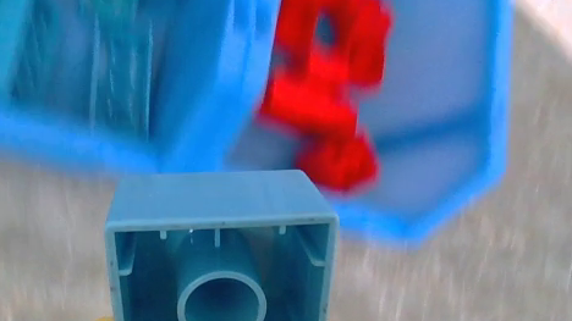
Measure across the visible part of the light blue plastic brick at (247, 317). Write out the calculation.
Real span ≈ 3.0 cm
Opposite edges: (115, 317), (326, 317)
Span in the image = 326 - 115 = 211 px
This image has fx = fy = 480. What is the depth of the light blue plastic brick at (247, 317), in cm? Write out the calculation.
Depth = focal length * real span / span in the image = 480 * 3.0 / 211 = 6.8 cm
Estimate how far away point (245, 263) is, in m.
0.072
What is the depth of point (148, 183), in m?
0.079
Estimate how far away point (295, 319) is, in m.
0.078
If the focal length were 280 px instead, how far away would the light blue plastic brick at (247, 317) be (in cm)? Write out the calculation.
Depth = focal length * real span / span in the image = 280 * 3.0 / 211 = 4.0 cm
